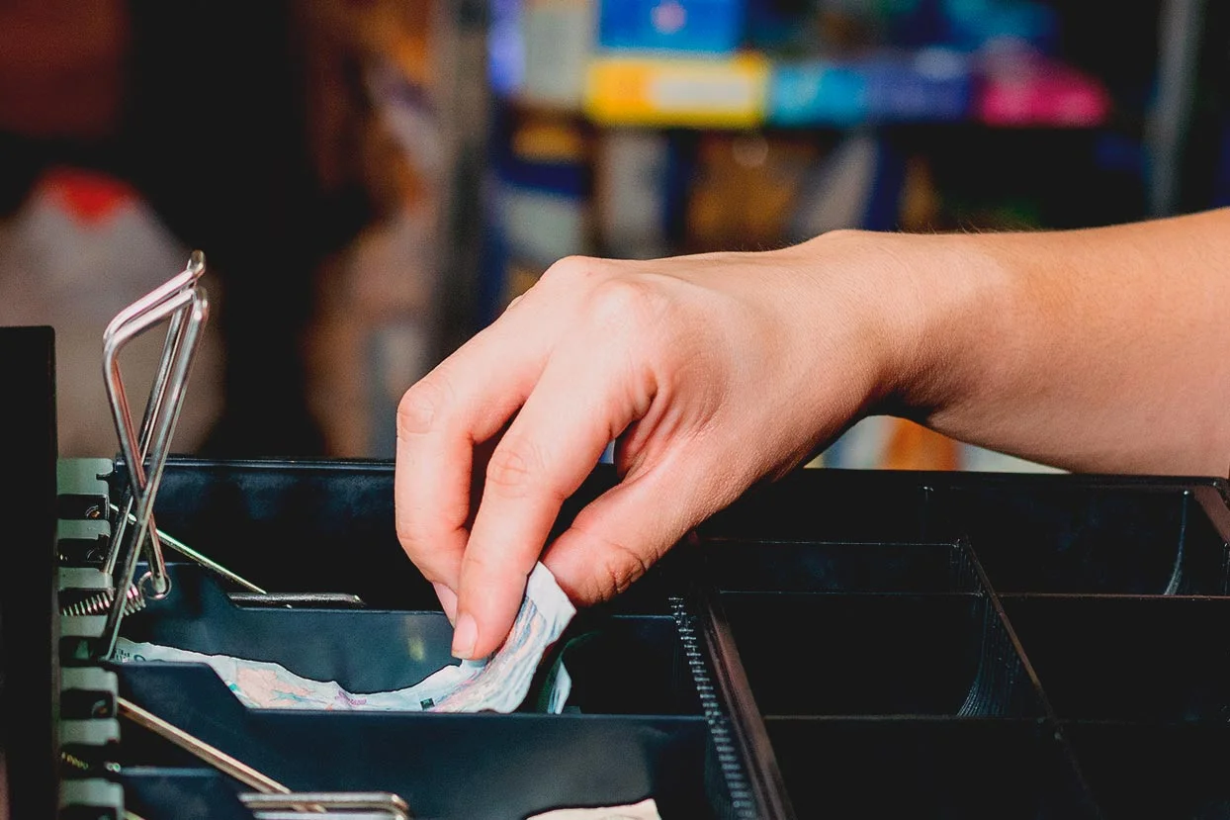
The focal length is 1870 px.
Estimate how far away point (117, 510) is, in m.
0.526
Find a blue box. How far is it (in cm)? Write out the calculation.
Location: (871, 90)
Endpoints: (770, 97), (972, 83)
Apparent span = √((972 − 770)² + (97 − 83)²) = 202 px
Real span ≈ 15.8 cm
Distance = focal length × real span ÷ apparent span = 1870 × 15.8 ÷ 202 = 146.3 cm
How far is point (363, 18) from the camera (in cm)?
138.4
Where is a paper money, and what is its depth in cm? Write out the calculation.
Location: (421, 697)
Endpoints: (119, 660), (565, 675)
Apparent span = √((565 − 119)² + (675 − 660)²) = 446 px
Real span ≈ 12.5 cm
Distance = focal length × real span ÷ apparent span = 1870 × 12.5 ÷ 446 = 52.4 cm
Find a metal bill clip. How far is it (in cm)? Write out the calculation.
Location: (150, 432)
Endpoints: (110, 654), (195, 251)
Apparent span = √((195 − 110)² + (654 − 251)²) = 412 px
Real span ≈ 10.8 cm
Distance = focal length × real span ÷ apparent span = 1870 × 10.8 ÷ 412 = 49.0 cm
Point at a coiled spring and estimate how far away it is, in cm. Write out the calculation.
Location: (105, 603)
Endpoints: (60, 611), (144, 596)
Apparent span = √((144 − 60)² + (611 − 596)²) = 85 px
Real span ≈ 2.3 cm
Distance = focal length × real span ÷ apparent span = 1870 × 2.3 ÷ 85 = 50.6 cm
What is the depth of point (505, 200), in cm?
146.9
